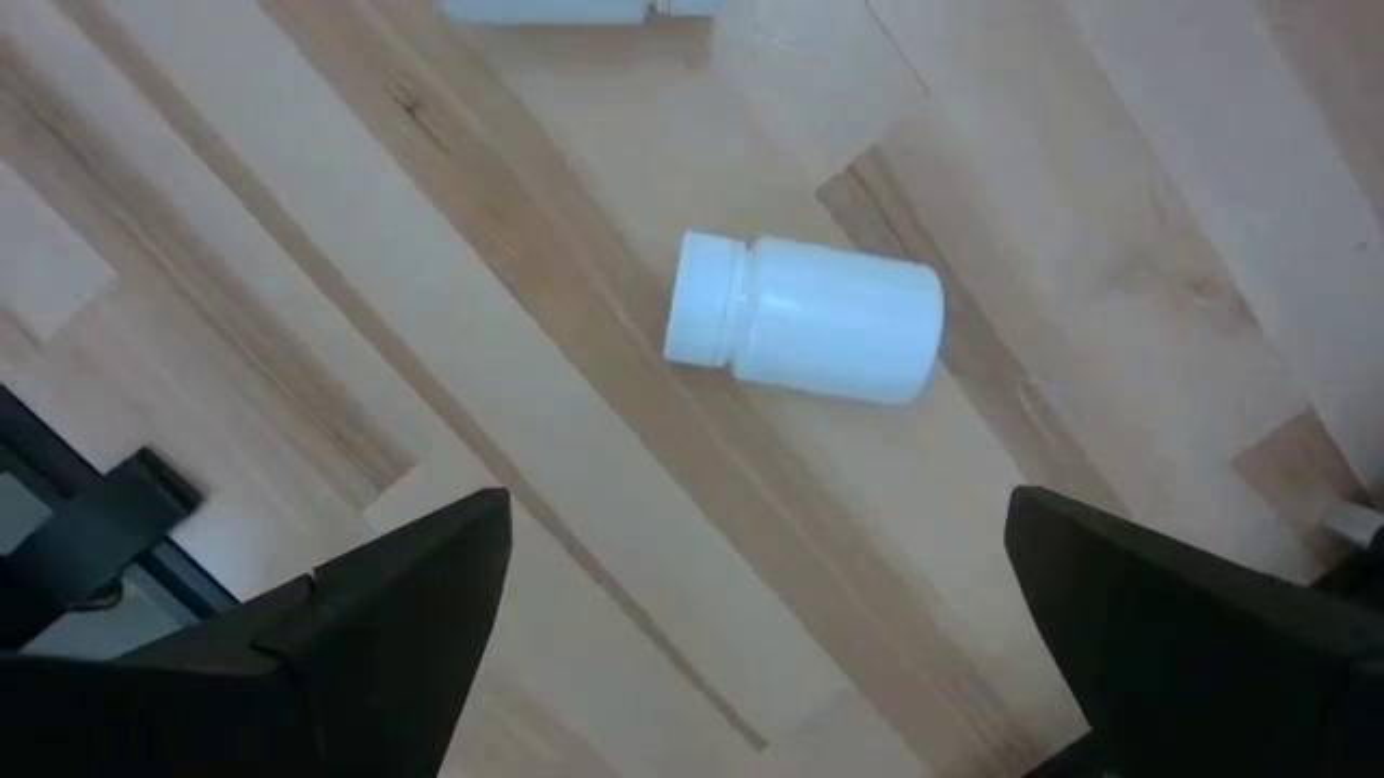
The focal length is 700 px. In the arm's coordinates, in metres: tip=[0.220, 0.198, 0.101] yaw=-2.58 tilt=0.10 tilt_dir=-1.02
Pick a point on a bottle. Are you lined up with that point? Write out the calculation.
Bottle: at (794, 312)
Going straight down, the gripper lands at: (734, 382)
Gap right in the image ~ 0.015 m
Gap up in the image ~ 0.020 m
Image right, in the arm's axes = (cos(yaw), sin(yaw)) = (cos(-2.58), sin(-2.58)) = (-0.846, -0.533)
Image up, in the arm's axes = (-sin(yaw), cos(yaw)) = (0.533, -0.846)
Move = gap right * image right + gap up * image up = 0.015 * (-0.846, -0.533) + 0.020 * (0.533, -0.846) = (-0.002, -0.025) m
Goal = tip + move = (0.220, 0.198) + (-0.002, -0.025) = (0.218, 0.173) m
Distance to move = sqrt((-0.002)**2 + (-0.025)**2) = 0.025 m
Lined up (within 0.02 m)? 0.025 >= 0.02, so no
